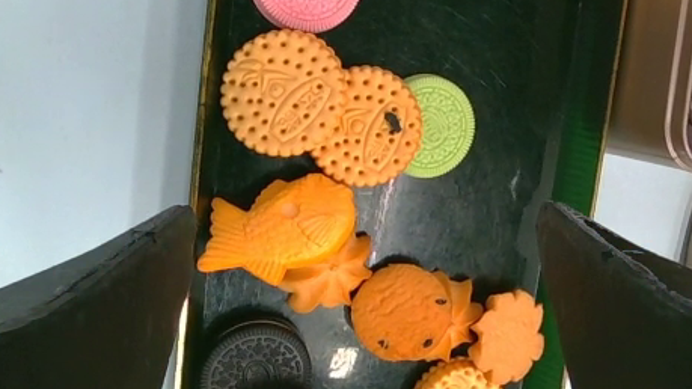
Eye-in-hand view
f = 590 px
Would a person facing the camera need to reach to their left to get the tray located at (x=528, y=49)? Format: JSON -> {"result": "yes"}
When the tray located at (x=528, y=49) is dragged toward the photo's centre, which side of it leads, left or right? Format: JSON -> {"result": "left"}
